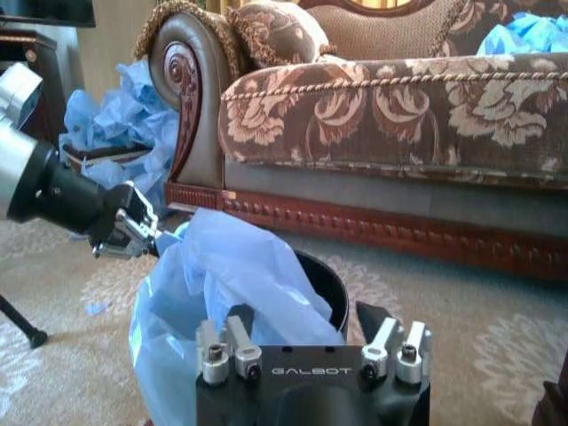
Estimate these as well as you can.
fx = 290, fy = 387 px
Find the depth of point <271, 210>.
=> 969 mm
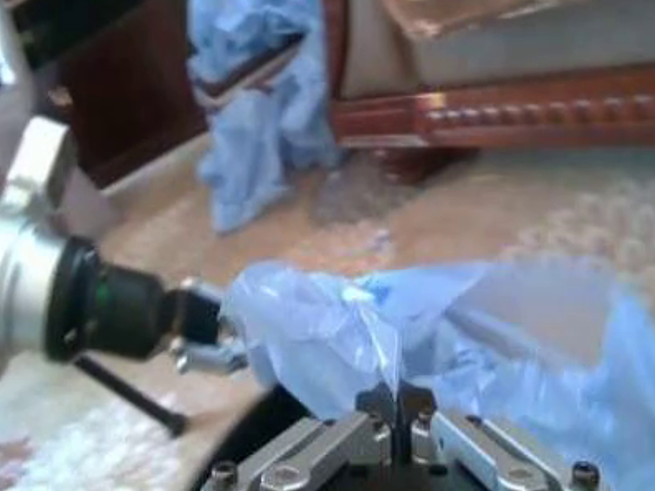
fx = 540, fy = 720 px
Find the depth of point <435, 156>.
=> 1082 mm
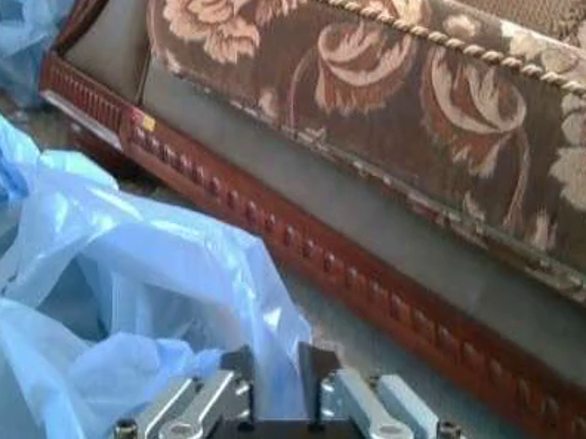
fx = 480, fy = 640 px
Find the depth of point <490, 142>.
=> 643 mm
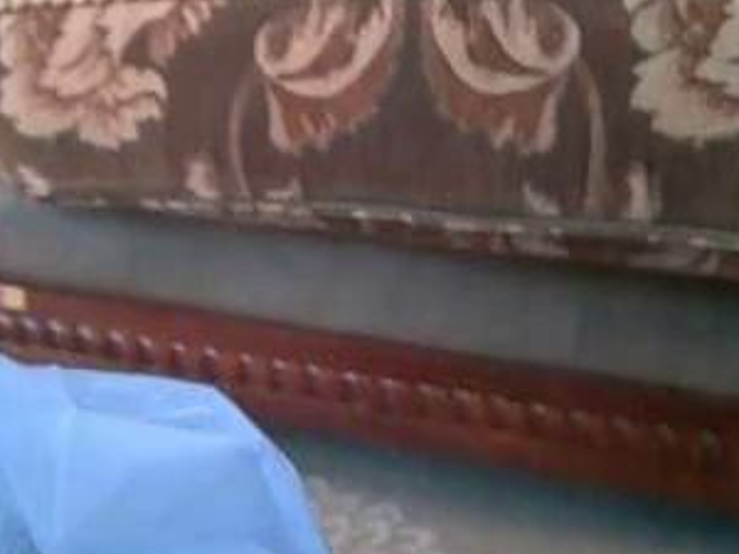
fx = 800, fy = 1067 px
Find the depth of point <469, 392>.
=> 844 mm
